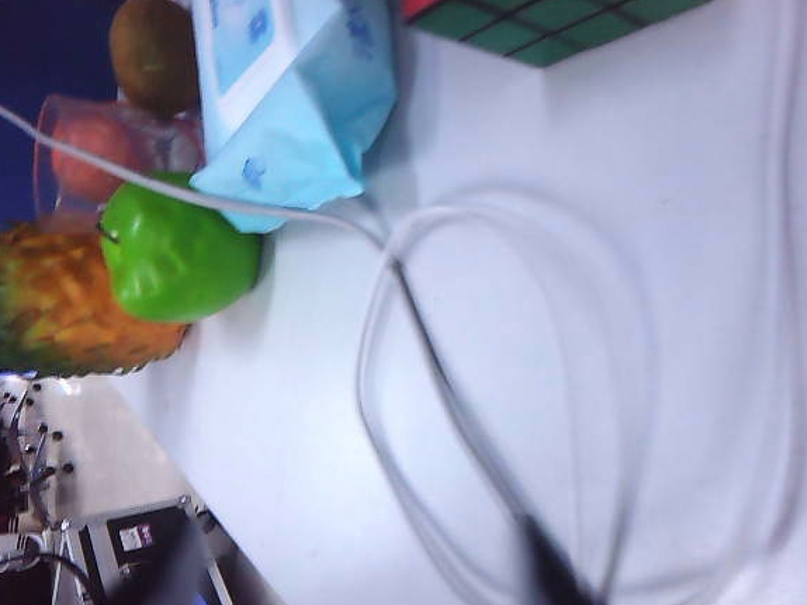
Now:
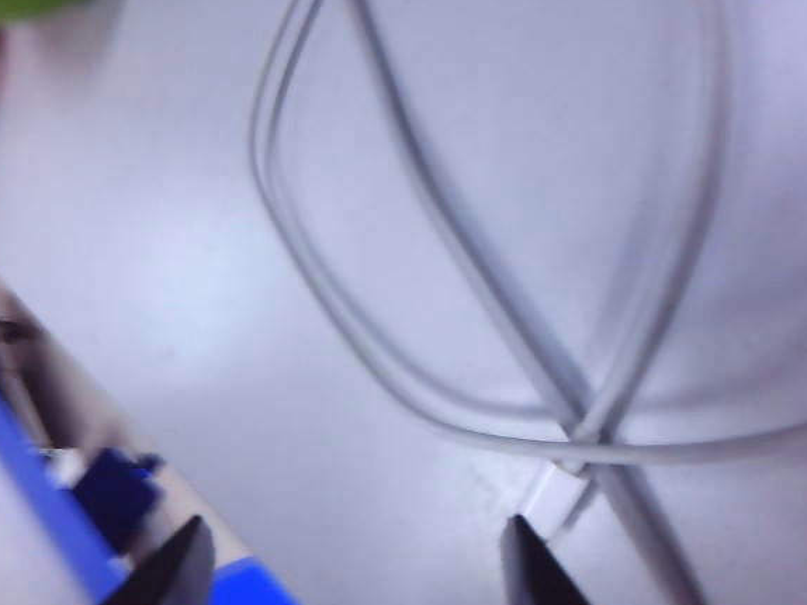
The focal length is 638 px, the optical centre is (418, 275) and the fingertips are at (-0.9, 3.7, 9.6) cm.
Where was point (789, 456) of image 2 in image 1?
out of view
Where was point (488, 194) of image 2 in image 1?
[501, 423]
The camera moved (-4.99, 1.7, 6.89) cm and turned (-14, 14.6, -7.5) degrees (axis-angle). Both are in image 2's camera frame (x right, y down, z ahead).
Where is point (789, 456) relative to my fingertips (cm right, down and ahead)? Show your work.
Same point in image 1: out of view, so can't triangulate
Depth ≈ 12.3 cm
Right of the camera = (x - centre x) · depth / focal length = (789 - 418) · 12.3 / 638 = 7.2 cm
Down from the camera = (y - centre y) · depth / focal length = (456 - 275) · 12.3 / 638 = 3.5 cm
From the fingertips = (right, down, depth) - fingertips = (7.2, 3.5, 12.3) - (-0.9, 3.7, 9.6) = (8.1, -0.2, 2.7) cm
Would closing now pinch that exact spot? no
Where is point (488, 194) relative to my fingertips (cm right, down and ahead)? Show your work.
Same point in image 1: (501, 423)
Lens distortion: small
With the camera's turn undone = (501, 423) rotated by (14, -14.6, 7.5) degrees = (328, 263)
Disparity in x = 328 - 488 = -160 px
Pixels from centre = 328 - 418 = -90 px
Depth = (focal length · move right - pixels from centre · move ahead) / disparity = (638 · (-4.99) - (-90) · 6.89) / (-160) = (-3183.62 - (-620.1)) / (-160) = -2563.52 / (-160) = 16.0 cm
Right of the camera = (x - centre x) · depth / focal length = (488 - 418) · 16.0 / 638 = 1.8 cm
Down from the camera = (y - centre y) · depth / focal length = (194 - 275) · 16.0 / 638 = -2.0 cm
From the fingertips = (right, down, depth) - fingertips = (1.8, -2.0, 16.0) - (-0.9, 3.7, 9.6) = (2.7, -5.7, 6.4) cm
Would closing now pinch that exact spot? no
